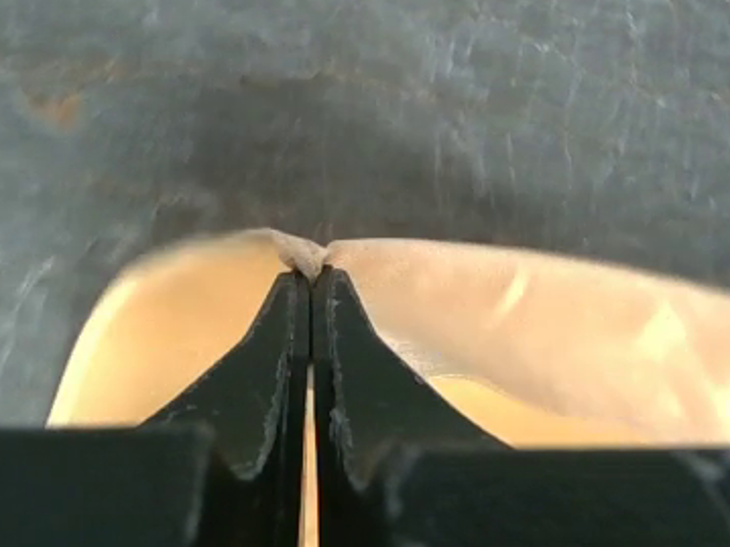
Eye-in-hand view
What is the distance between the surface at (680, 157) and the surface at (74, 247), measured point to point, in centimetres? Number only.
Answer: 27.8
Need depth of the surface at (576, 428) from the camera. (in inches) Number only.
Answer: 13.7
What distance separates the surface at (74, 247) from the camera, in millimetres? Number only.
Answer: 276
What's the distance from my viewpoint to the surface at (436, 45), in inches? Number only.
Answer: 12.9
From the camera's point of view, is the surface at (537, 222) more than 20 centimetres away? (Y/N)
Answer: Y
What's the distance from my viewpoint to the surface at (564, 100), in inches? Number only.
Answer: 14.0
